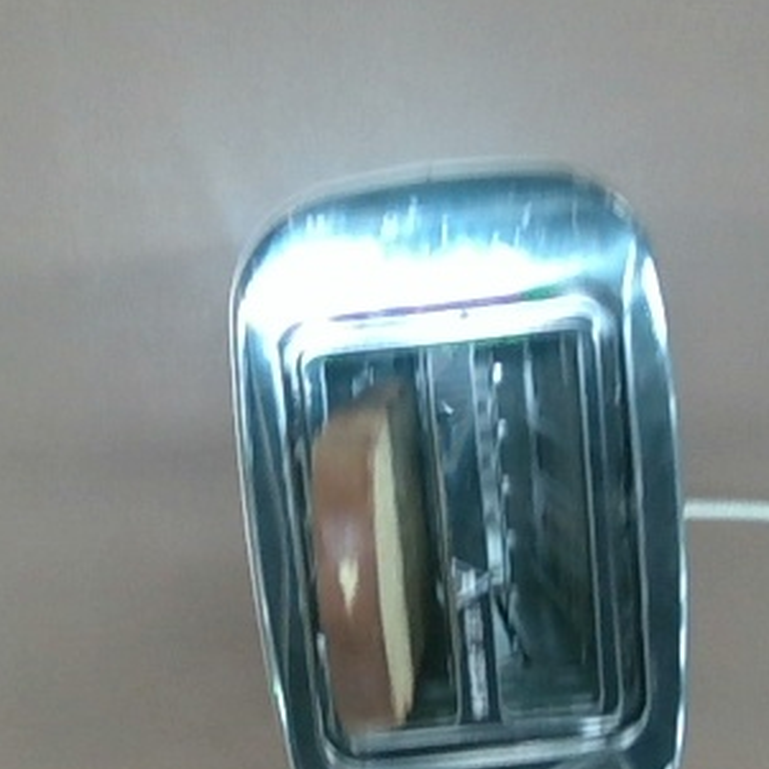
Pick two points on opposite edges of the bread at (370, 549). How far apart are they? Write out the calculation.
Real size ≈ 11.2 cm
Edges: (360, 396), (383, 727)
Apparent size = √((383 − 360)² + (727 − 396)²) = 332 px
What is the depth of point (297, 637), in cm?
36.0
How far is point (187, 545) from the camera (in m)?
0.543
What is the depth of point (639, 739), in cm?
36.0
